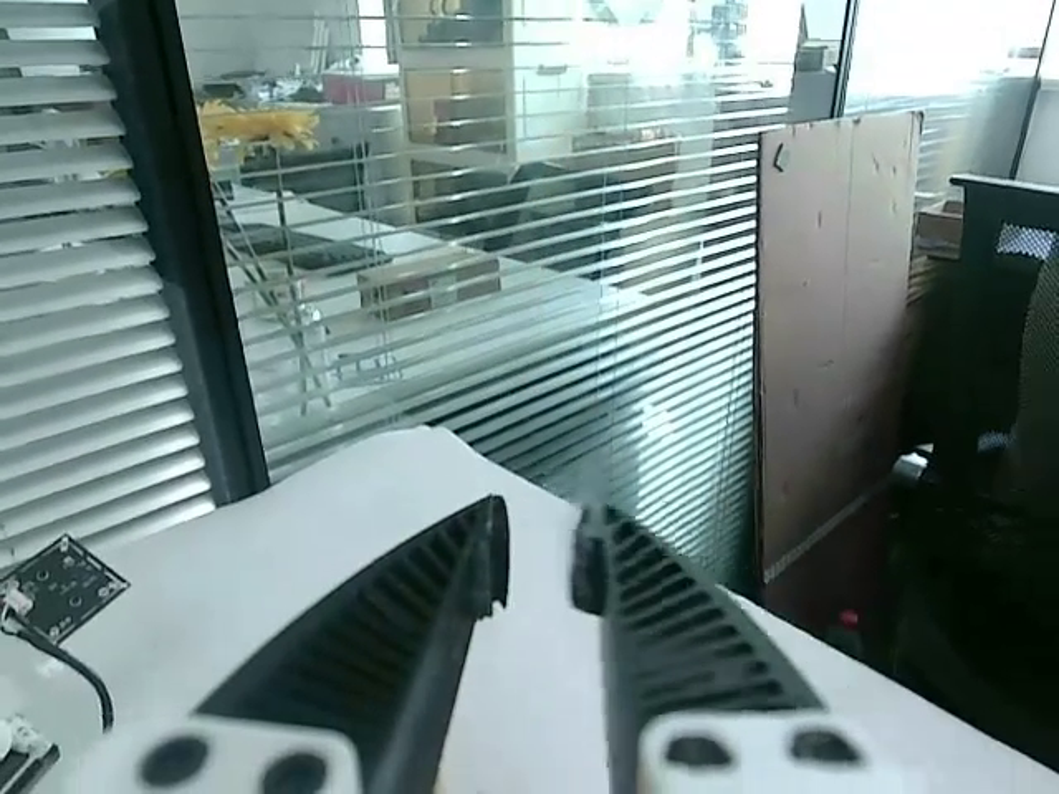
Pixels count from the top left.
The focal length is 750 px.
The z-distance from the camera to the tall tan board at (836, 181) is 42.9 inches.
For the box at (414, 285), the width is 2.2 inches.
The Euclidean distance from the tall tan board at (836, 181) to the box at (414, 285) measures 27.1 inches.
